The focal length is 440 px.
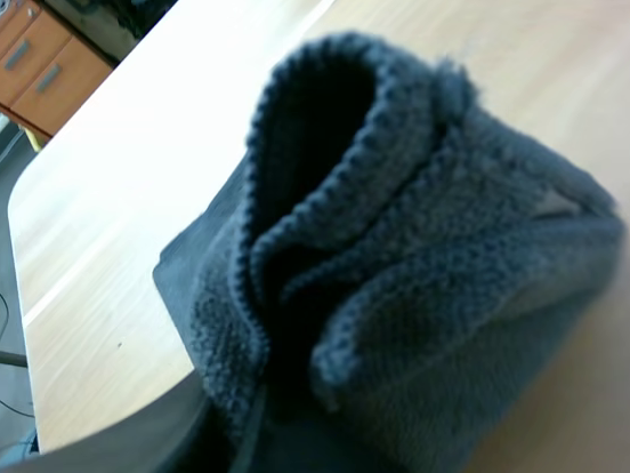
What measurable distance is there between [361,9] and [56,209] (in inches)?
13.40

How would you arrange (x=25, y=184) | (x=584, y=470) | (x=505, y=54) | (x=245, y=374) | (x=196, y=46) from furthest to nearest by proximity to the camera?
1. (x=25, y=184)
2. (x=196, y=46)
3. (x=505, y=54)
4. (x=584, y=470)
5. (x=245, y=374)

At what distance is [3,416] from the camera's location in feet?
5.151

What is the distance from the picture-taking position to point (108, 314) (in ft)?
1.060

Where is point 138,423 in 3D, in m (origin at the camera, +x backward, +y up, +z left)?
(-0.070, -0.030, 0.029)

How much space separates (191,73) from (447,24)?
238 millimetres

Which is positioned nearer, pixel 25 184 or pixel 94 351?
pixel 94 351

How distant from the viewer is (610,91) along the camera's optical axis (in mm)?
204

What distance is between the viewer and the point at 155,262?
32.0cm

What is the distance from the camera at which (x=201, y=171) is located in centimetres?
33.6

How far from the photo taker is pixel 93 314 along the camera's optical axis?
1.092ft

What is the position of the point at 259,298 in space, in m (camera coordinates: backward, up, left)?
(-0.089, -0.013, 0.011)

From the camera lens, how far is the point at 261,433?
0.218 ft

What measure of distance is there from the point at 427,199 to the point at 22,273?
17.73 inches

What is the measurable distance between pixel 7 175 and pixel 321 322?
3.007 meters

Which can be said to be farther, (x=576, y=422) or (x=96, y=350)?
(x=96, y=350)

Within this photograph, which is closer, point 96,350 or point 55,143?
point 96,350

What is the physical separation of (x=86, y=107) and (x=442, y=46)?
41.0cm

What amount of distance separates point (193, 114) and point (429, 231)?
12.98 inches

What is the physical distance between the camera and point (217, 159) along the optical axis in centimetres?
33.2

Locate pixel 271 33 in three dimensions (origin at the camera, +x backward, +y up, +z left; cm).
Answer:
(-36.5, 16.8, 3.6)

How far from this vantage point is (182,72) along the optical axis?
1.360 ft

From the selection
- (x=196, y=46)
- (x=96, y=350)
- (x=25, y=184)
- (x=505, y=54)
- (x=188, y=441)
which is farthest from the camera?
(x=25, y=184)
